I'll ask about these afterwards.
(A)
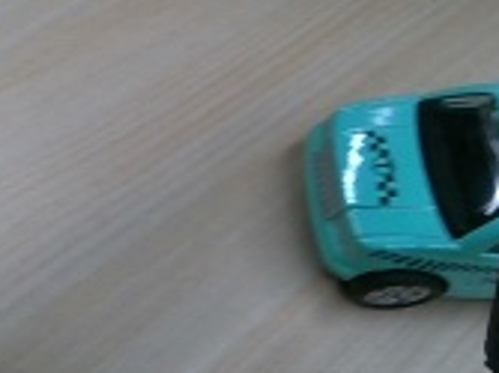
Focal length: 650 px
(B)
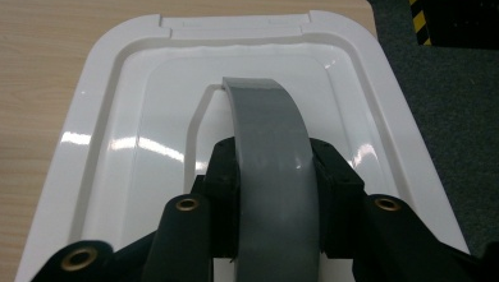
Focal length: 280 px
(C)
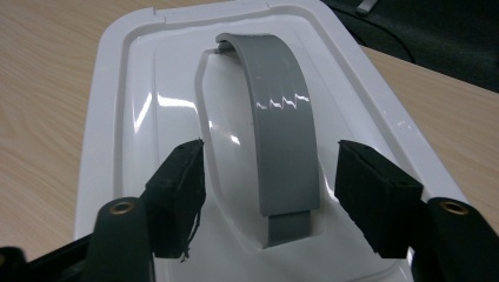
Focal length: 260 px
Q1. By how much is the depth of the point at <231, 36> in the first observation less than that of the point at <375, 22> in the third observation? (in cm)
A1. 125.4 centimeters.

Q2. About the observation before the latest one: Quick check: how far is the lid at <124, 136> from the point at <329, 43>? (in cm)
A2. ~17.1 centimeters.

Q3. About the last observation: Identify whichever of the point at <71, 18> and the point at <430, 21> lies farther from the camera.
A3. The point at <430, 21>.

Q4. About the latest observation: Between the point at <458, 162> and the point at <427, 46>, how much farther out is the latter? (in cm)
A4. ~104.5 centimeters.

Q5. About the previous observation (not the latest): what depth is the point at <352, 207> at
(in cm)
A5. ~7.5 centimeters.

